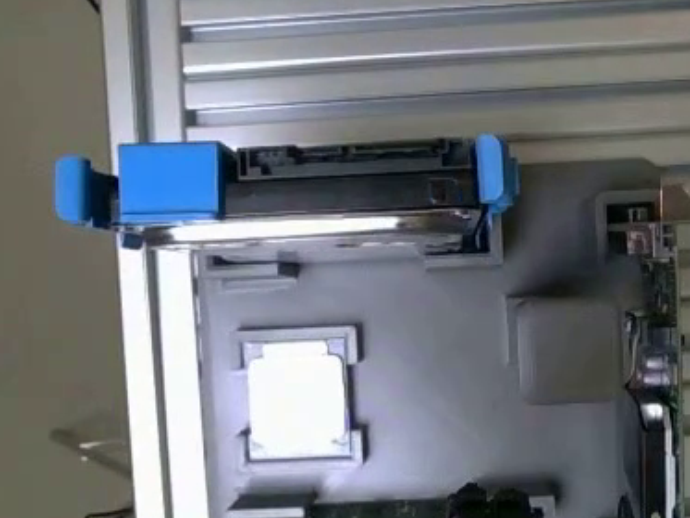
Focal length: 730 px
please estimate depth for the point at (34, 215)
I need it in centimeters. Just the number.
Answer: 126.6
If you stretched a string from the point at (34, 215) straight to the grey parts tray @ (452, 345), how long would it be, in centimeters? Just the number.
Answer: 109.4
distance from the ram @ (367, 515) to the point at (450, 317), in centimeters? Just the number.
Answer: 9.8
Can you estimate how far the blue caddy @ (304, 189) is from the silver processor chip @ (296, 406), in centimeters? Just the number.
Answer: 15.6
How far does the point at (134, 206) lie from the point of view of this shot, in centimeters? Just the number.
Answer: 19.3
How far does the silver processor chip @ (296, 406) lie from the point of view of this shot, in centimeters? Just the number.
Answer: 32.4
